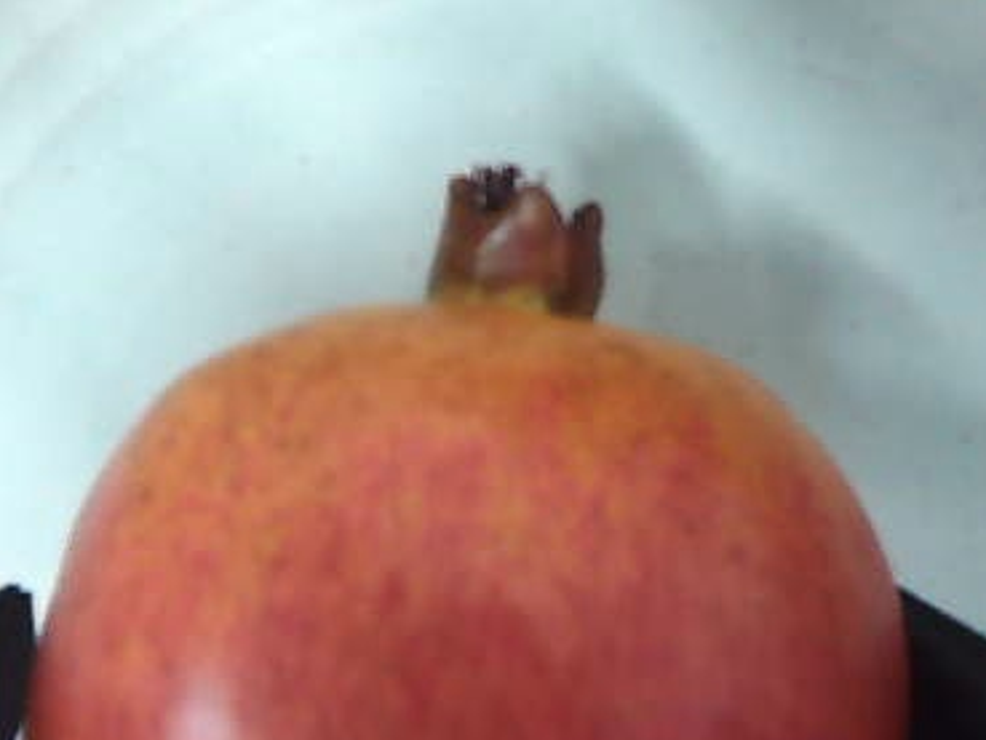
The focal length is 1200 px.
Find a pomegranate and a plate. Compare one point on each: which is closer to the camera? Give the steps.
Pomegranate: pixel (466, 631), depth: about 7.9 cm
Plate: pixel (102, 94), depth: about 14.6 cm
Comparison: 7.9 < 14.6
Closer: pomegranate
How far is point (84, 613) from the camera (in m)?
0.089
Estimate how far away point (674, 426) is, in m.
0.090
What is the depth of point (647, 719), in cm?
7.8
